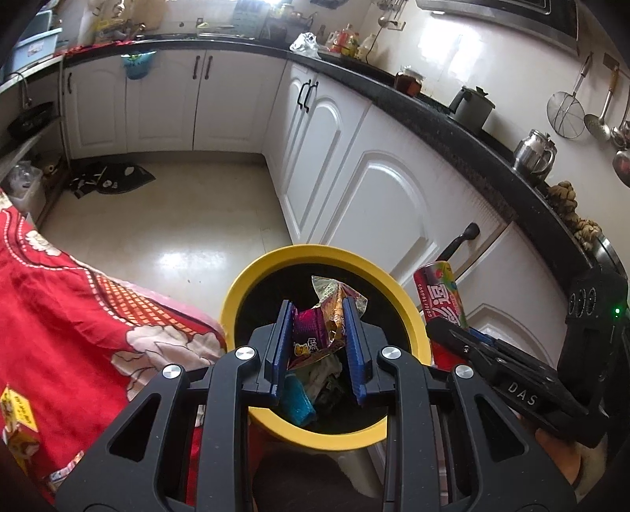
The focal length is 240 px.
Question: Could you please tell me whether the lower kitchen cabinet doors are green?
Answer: No, the lower cabinet doors are white.

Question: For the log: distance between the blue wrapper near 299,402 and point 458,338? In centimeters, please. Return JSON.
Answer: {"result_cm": 26.0}

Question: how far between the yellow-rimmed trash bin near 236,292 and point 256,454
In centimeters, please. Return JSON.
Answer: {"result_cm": 18.1}

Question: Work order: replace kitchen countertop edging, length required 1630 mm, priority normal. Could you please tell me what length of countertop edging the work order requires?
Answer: 1630 mm

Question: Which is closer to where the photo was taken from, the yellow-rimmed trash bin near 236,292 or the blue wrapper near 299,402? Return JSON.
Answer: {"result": "yellow-rimmed trash bin"}

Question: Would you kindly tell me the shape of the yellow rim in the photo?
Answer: Round, like a ring

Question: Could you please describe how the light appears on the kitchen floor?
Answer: The floor shows a soft, bright reflection of light on its glossy surface.

